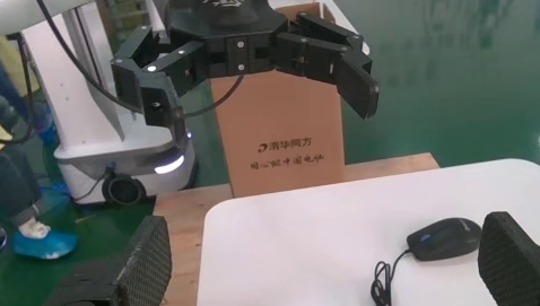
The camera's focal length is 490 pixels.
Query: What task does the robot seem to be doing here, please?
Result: Possibly packing or unpacking computer accessories
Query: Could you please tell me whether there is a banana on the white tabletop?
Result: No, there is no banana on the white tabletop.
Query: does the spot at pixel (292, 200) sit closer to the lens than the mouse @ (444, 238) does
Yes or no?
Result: no
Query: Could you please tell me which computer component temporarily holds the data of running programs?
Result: RAM (random-access memory)
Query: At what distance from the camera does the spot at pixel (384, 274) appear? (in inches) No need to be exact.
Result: 25 inches
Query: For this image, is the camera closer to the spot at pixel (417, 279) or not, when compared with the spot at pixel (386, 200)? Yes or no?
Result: yes
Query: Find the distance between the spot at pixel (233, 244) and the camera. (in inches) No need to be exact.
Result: 29 inches
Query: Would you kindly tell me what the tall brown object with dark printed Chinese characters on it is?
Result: It is a cardboard box.
